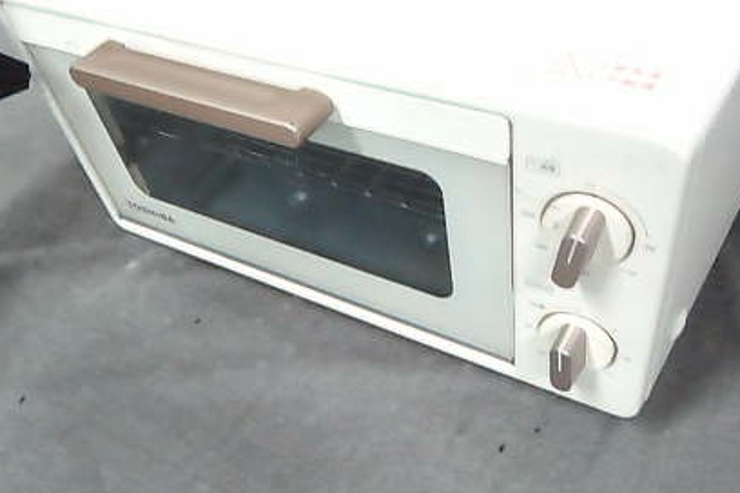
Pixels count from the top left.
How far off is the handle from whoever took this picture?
approximately 342 millimeters
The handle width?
approximately 24 millimeters
